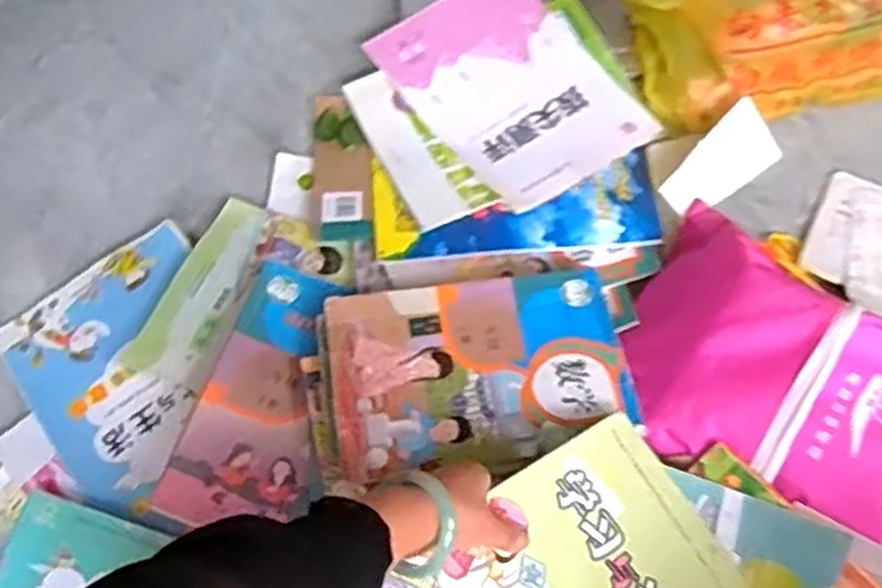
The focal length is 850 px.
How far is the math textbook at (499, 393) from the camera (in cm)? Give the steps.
Opposite edges: (323, 392), (626, 359)
Real size: about 27.0 cm
Size in the image = sqrt((626 - 323)^2 + (392 - 359)^2) = 305 px
Depth = focal length * real size / size in the image = 850 * 27.0 / 305 = 75.2 cm
